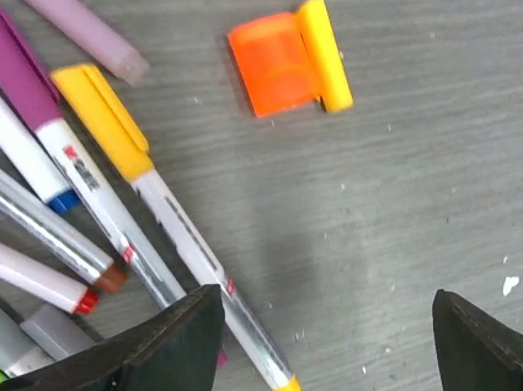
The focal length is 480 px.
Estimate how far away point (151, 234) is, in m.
0.173
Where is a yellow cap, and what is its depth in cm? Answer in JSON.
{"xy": [83, 85], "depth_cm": 15.4}
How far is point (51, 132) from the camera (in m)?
0.151
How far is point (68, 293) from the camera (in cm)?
15.6
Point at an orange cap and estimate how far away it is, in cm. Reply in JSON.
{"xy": [277, 70], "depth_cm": 17.3}
